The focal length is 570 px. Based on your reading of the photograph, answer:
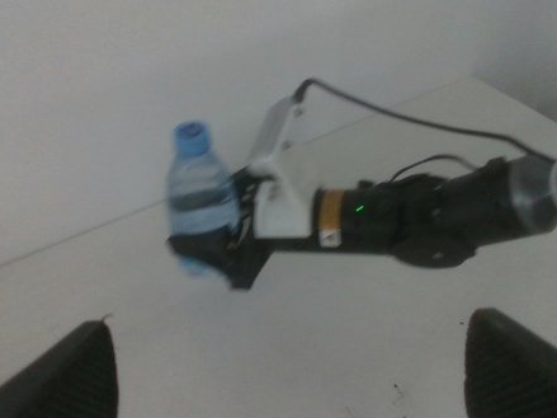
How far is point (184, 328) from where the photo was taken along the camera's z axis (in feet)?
1.92

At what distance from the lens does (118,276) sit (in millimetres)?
640

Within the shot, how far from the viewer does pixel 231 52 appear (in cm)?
65.2

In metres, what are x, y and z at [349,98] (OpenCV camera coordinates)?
(0.098, -0.153, 0.797)

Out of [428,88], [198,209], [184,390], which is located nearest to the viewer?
[198,209]

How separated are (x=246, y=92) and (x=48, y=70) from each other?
0.23m

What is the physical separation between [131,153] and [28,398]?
23.65 inches

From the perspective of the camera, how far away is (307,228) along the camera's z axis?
0.47m

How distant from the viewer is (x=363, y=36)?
29.47 inches

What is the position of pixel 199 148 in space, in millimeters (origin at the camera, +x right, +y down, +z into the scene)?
(-66, -51, 479)

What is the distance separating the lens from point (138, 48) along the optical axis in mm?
589

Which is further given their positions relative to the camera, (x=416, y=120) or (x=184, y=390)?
(x=416, y=120)

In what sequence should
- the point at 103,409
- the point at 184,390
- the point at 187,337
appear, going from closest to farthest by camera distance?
the point at 103,409, the point at 184,390, the point at 187,337

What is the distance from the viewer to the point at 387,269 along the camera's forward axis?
629mm

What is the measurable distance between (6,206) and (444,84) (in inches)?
25.53

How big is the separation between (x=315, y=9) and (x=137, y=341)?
42.4 centimetres

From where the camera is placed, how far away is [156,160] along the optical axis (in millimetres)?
688

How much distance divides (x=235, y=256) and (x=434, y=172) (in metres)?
0.35

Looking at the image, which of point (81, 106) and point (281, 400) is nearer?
point (281, 400)

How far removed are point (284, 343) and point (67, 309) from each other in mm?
235

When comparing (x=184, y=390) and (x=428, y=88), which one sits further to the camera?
(x=428, y=88)

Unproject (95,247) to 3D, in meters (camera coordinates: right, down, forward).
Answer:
(-0.214, 0.045, 0.675)

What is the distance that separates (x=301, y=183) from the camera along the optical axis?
46.8cm
